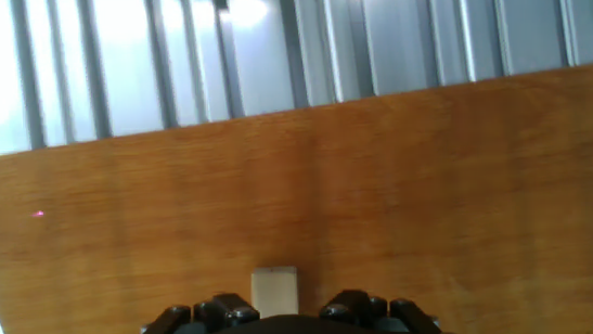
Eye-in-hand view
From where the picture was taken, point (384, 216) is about 306 millimetres away.
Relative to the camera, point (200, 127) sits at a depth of 303 millimetres.
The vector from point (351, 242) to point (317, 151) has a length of 61 millimetres.
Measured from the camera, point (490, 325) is 310 millimetres away.
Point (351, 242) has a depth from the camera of 307 millimetres.
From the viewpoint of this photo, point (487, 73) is 302 millimetres away.
